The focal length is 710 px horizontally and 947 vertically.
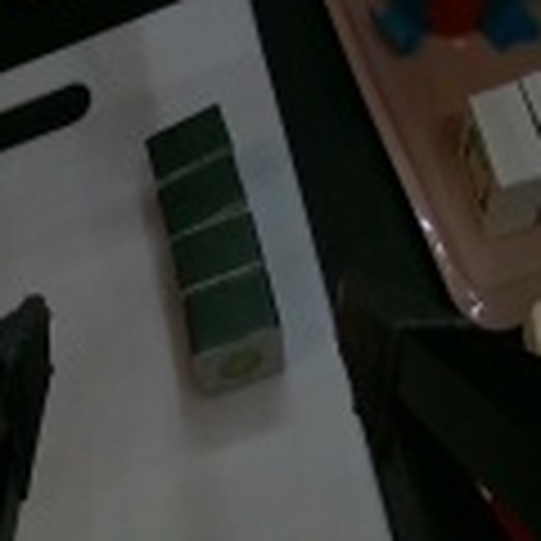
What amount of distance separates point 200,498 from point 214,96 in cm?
16.3

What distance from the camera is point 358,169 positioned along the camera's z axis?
1.164ft

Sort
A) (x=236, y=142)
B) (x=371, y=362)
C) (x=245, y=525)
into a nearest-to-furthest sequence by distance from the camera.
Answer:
1. (x=371, y=362)
2. (x=245, y=525)
3. (x=236, y=142)

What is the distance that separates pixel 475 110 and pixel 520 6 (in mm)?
87

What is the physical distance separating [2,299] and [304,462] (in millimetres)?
160

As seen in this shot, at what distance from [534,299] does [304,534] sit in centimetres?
12.5

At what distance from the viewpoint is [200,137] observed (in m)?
0.323

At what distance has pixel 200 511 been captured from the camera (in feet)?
0.970

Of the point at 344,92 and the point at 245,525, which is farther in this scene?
the point at 344,92

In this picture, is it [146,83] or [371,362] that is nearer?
[371,362]

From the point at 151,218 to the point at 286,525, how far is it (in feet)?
0.430

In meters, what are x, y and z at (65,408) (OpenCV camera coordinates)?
(-0.094, 0.047, 0.317)

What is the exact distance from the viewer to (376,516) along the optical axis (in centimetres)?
29.2

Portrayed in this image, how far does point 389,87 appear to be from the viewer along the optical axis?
0.371 m

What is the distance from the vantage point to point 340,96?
1.222 feet

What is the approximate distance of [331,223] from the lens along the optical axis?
0.344m

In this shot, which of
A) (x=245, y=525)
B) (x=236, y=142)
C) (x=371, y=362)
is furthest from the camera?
(x=236, y=142)

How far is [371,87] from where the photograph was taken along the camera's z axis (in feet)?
1.178

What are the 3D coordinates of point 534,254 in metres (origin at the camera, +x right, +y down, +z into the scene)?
(0.114, -0.006, 0.332)

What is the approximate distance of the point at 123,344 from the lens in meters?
0.327

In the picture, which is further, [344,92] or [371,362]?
[344,92]

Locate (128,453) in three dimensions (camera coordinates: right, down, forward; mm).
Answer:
(-62, 60, 307)

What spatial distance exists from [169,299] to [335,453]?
93 mm
